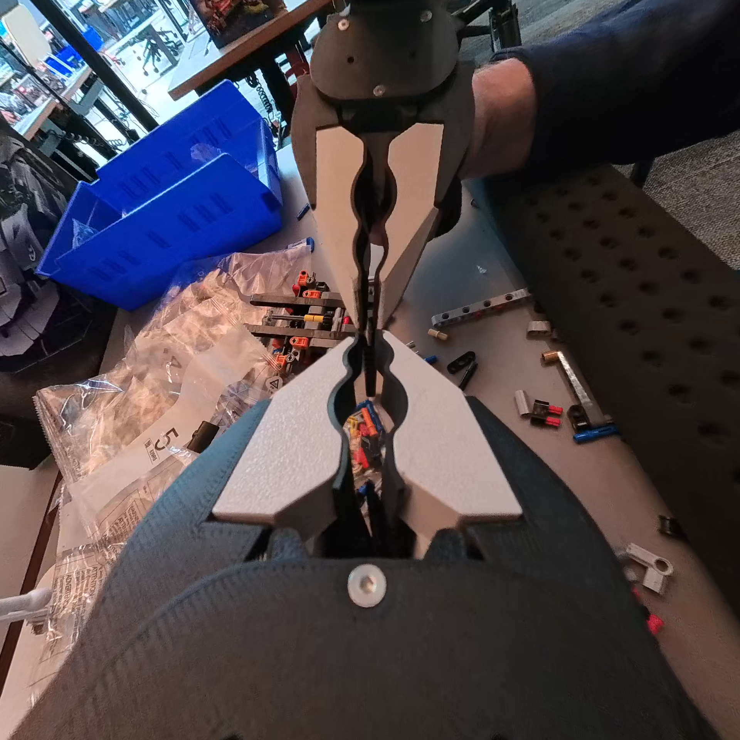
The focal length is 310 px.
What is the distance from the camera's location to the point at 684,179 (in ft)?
3.297

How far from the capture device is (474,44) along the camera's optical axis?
1.865 metres

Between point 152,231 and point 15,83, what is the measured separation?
3156mm

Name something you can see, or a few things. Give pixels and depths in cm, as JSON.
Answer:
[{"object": "grey beam", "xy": [480, 310], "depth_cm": 24.0}, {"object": "black studded mat", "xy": [620, 320], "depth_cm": 18.6}, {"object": "grey table", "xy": [500, 400], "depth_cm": 21.3}]

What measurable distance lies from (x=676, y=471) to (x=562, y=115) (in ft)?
0.801

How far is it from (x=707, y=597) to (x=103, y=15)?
626.4 cm

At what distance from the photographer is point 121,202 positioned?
0.500 metres

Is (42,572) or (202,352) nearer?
(202,352)

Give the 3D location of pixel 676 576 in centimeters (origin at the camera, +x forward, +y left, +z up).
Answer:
(14.9, -14.7, -9.9)

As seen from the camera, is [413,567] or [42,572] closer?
[413,567]

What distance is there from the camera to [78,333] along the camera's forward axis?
41.3 centimetres

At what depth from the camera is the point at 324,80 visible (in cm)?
15.4

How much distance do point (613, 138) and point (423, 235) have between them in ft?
0.702

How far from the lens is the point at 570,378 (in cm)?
19.8

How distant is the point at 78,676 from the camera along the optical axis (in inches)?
1.70

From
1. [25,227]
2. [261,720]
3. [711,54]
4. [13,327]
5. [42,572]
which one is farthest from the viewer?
[25,227]

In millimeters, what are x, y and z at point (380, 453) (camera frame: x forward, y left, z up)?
(224, -8, -60)

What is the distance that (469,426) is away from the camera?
0.084 m
